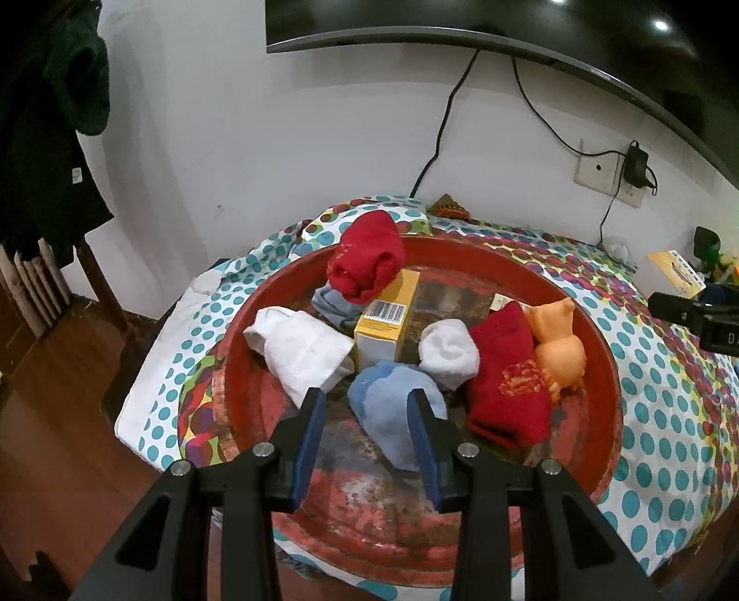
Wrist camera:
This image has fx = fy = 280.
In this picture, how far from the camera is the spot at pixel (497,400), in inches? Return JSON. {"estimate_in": 6.2}
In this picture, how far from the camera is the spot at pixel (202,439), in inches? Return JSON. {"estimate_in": 6.8}
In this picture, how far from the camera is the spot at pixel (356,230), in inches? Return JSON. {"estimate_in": 8.6}
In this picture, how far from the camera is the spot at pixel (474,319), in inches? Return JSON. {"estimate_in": 10.5}
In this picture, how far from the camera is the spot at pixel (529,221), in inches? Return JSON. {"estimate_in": 17.1}
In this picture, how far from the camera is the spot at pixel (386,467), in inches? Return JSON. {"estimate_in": 6.5}
